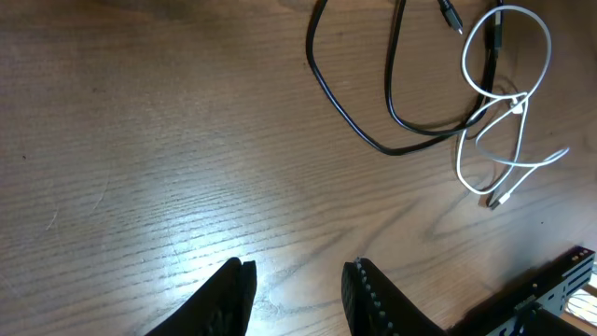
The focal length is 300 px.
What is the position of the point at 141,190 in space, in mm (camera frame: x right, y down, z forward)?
(-102, 14, 192)

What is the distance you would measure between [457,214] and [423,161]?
0.093m

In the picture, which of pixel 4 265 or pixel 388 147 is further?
pixel 388 147

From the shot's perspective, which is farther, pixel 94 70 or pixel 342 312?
pixel 342 312

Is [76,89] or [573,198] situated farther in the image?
[573,198]

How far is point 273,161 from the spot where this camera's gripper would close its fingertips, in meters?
0.140

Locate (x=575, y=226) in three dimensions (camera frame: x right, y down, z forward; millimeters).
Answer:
(448, 94, 490)

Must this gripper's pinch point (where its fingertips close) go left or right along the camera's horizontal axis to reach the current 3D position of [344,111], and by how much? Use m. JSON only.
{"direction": "right", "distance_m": 0.036}

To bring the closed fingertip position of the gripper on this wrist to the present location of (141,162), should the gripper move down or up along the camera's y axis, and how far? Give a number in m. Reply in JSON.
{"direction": "up", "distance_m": 0.037}

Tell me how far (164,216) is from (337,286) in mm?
170

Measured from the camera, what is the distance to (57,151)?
16.8cm

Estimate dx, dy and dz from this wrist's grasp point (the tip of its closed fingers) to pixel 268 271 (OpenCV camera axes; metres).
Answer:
(-0.026, 0.050, 0.153)

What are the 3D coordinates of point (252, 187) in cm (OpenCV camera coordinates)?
(-3.6, 1.4, 22.5)

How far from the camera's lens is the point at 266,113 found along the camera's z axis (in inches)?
8.55

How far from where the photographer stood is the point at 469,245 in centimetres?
36.8

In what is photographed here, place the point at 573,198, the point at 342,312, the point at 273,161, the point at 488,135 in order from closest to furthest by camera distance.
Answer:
the point at 273,161
the point at 342,312
the point at 488,135
the point at 573,198

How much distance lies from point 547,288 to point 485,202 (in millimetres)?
208

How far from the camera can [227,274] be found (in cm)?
8.0

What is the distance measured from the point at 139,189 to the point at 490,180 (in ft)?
1.201

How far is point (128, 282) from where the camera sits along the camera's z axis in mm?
201

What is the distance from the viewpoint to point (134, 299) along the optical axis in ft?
0.674

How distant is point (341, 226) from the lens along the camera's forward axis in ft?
0.890

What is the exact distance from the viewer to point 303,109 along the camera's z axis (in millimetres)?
229

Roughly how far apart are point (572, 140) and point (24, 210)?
595 millimetres

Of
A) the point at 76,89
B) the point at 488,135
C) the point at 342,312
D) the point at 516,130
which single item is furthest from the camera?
the point at 516,130

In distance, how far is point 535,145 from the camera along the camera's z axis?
1.255ft
